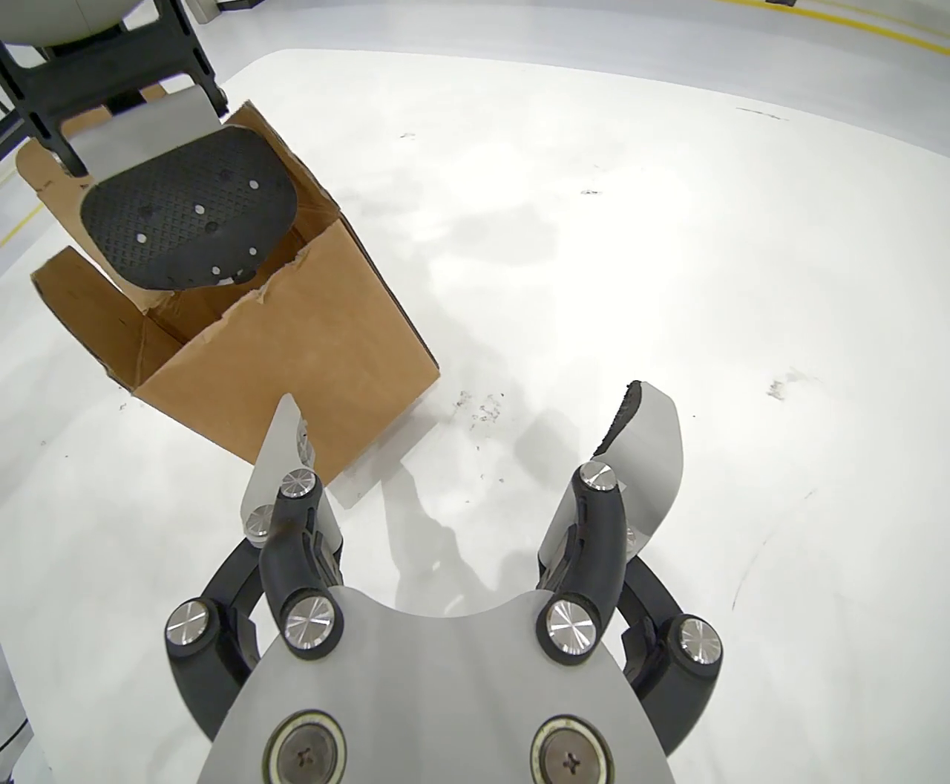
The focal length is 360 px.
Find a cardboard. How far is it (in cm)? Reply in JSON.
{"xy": [318, 327], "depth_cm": 13.1}
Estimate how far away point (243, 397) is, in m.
0.130
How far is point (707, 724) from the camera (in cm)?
11.7
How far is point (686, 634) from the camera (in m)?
0.068
